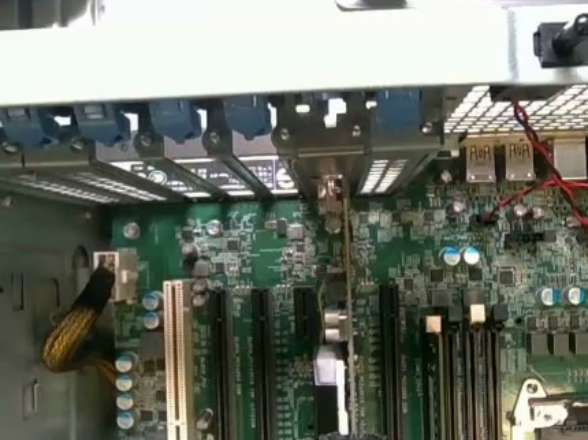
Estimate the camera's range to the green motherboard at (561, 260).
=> Around 0.254m
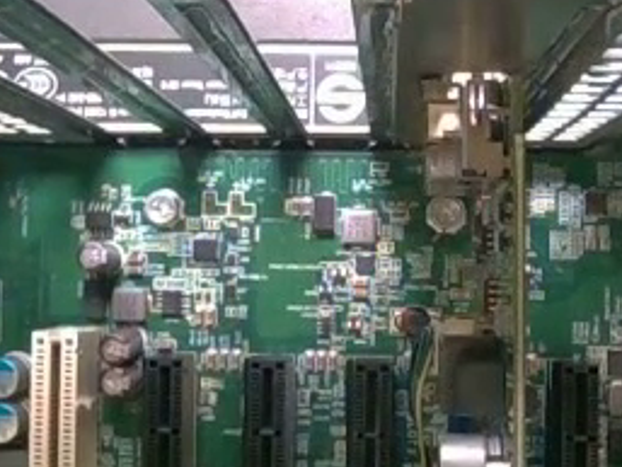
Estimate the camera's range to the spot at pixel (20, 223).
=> Around 0.204m
